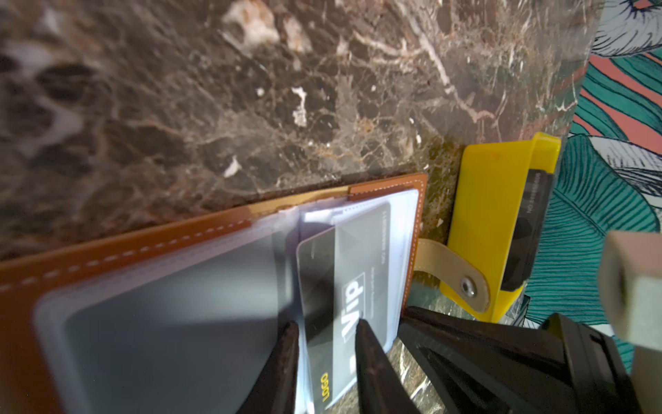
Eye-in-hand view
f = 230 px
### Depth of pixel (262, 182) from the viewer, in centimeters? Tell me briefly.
Its depth is about 8.0 centimetres.

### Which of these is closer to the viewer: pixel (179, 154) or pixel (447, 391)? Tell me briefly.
The closer one is pixel (179, 154).

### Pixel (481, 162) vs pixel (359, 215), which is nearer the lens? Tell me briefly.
It's pixel (359, 215).

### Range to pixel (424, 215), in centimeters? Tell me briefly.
It's about 15.6 centimetres away.

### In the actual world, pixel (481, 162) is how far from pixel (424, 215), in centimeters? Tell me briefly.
It comes to 5.3 centimetres.

